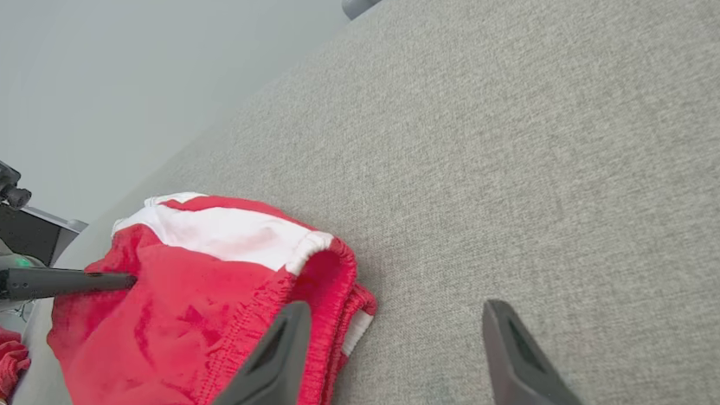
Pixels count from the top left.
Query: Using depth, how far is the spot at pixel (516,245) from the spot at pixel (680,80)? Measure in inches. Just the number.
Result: 3.1
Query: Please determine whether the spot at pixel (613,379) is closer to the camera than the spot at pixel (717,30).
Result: Yes
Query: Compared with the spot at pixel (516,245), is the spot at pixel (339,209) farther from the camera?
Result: Yes
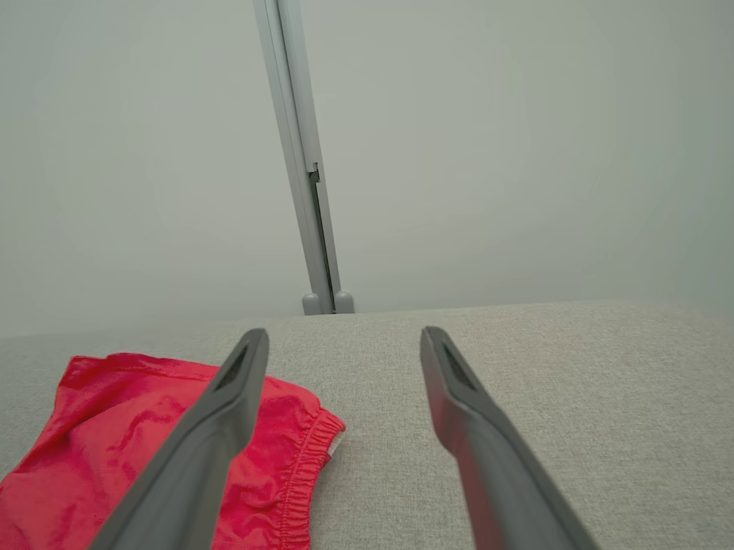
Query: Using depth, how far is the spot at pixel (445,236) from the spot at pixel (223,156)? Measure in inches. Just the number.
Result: 17.5
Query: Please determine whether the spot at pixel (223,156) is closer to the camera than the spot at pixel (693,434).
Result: No
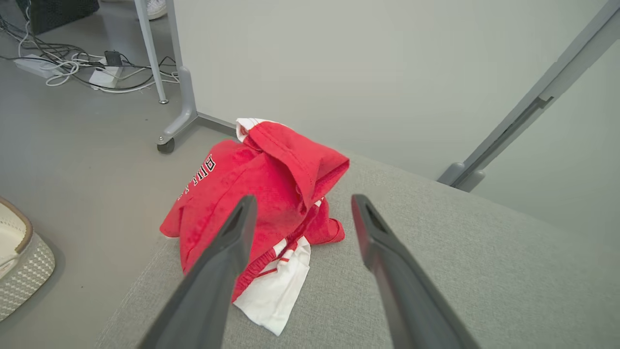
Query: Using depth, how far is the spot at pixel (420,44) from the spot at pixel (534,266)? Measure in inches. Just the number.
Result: 20.5
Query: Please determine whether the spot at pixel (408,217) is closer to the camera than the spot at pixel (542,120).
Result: Yes
